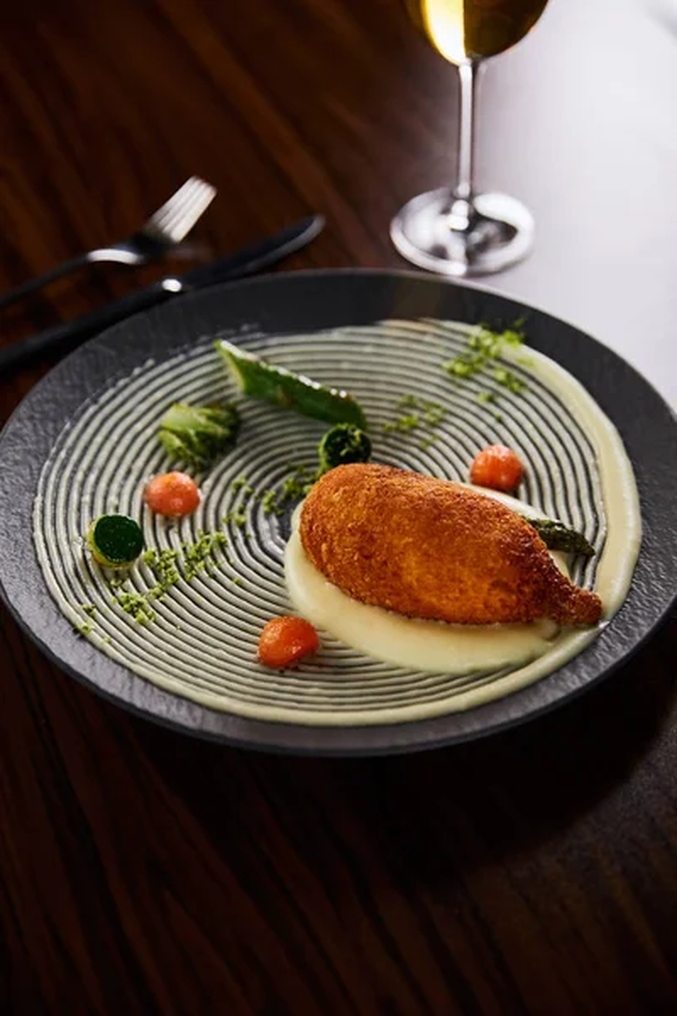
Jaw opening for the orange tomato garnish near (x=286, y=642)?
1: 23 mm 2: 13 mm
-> 1
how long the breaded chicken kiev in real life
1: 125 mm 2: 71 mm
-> 1
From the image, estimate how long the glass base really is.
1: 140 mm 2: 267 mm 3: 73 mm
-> 3
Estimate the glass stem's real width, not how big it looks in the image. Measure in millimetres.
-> 8 mm
